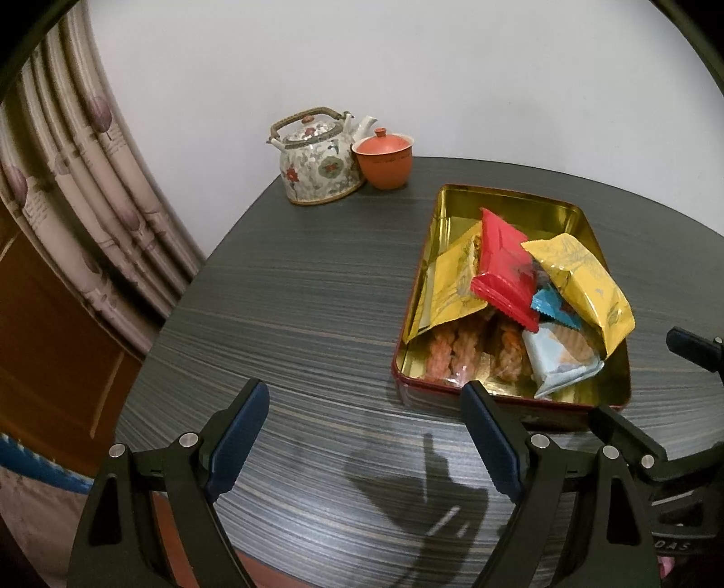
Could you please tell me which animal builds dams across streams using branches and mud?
Beavers build dams across streams using branches and mud.
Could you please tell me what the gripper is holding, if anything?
Nothing; it is empty.
Which one is farther, camera-wise: pixel (392,215) or pixel (354,330)? Tell me briefly.
pixel (392,215)
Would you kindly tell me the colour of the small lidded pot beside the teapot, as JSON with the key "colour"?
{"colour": "orange"}
how far past the red packet at (502,267) is the orange lidded cup at (385,158), depth-wise
Tell me briefly.
0.162 meters, approximately.
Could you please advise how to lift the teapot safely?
By its top handle, keeping it level.
